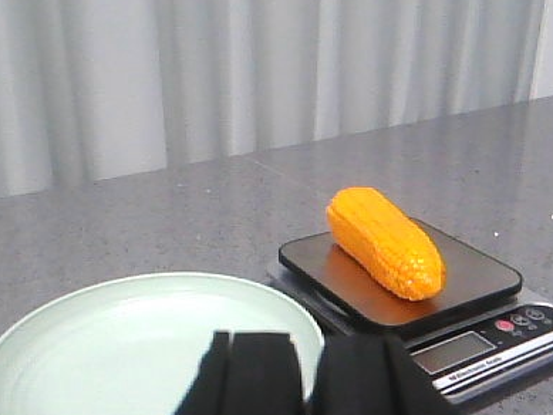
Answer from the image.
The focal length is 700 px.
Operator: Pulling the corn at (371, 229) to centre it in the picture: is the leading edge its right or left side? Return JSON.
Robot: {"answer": "left"}
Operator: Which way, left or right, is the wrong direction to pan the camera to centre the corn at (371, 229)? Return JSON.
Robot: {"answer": "left"}
